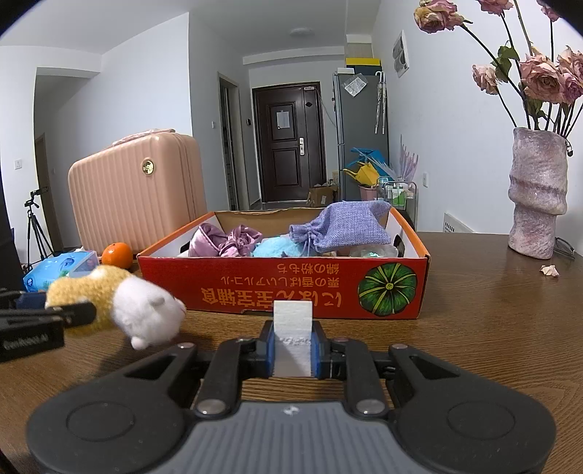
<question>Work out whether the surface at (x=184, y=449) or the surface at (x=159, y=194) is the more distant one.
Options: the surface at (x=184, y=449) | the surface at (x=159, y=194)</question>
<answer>the surface at (x=159, y=194)</answer>
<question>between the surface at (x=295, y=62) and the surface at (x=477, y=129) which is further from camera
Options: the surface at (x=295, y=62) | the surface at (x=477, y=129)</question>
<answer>the surface at (x=295, y=62)</answer>
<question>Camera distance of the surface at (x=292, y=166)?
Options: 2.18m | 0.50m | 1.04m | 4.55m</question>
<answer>4.55m</answer>
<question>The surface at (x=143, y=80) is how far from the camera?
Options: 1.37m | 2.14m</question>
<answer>2.14m</answer>
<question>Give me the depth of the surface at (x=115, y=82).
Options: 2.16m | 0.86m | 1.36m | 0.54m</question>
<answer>2.16m</answer>
